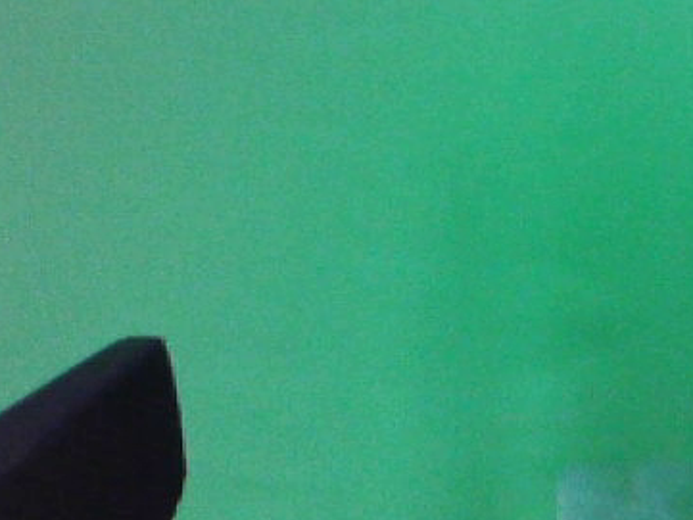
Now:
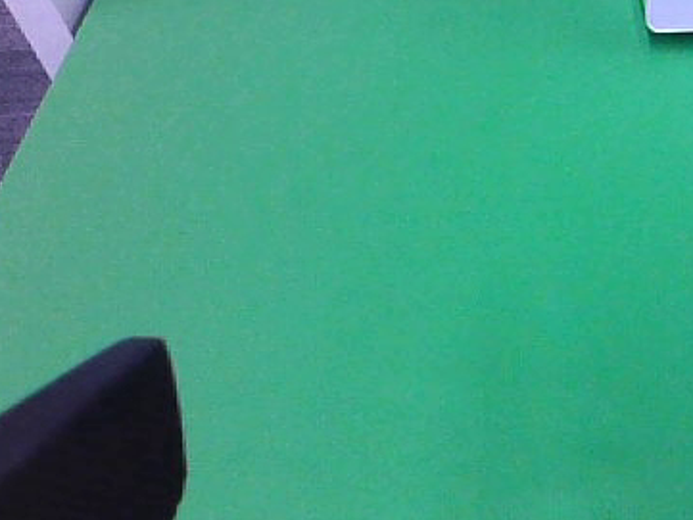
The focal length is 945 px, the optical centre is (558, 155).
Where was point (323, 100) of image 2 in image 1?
out of view
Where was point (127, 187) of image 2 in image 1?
[65, 40]
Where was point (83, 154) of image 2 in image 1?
[13, 3]
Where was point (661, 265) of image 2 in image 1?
[648, 131]
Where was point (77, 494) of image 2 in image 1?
on the gripper
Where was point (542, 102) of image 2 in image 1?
out of view
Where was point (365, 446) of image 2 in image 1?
[337, 321]
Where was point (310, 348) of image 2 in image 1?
[274, 218]
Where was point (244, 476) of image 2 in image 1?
[210, 353]
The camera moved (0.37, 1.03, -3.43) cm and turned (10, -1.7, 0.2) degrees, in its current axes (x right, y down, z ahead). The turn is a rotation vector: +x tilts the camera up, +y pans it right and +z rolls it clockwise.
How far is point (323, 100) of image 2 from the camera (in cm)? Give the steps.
In image 1: out of view, so can't triangulate
Depth by eye ~ 54.0 cm
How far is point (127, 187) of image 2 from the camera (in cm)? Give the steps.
In image 1: (65, 40)
Lens distortion: small
With the camera's turn undone = (65, 40) rotated by (-10, 1.7, -0.2) degrees = (103, 208)
Shift in x = 103 - 127 = -24 px
Pixels from centre = 103 - 558 = -455 px
Depth = (focal length * move right - pixels from centre * move ahead) / shift = (945 * 0.37 - (-455) * (-3.43)) / (-24) = (349.65 - 1560.65) / (-24) = -1211 / (-24) = 50.5 cm
